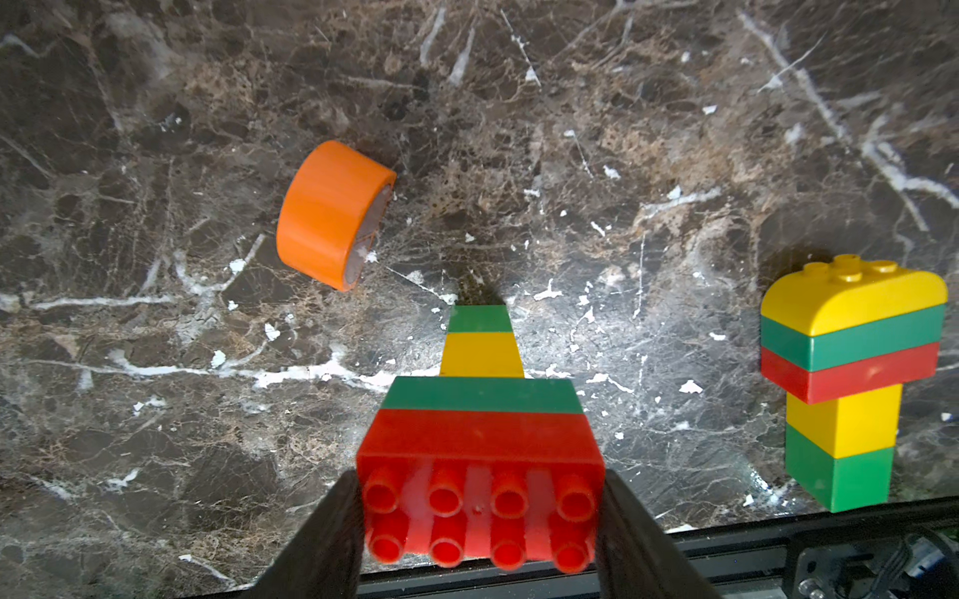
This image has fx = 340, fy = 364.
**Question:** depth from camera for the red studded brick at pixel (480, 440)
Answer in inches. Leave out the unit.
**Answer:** 3.5

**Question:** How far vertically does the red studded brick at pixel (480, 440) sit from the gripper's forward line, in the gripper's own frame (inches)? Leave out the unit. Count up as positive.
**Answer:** 0.6

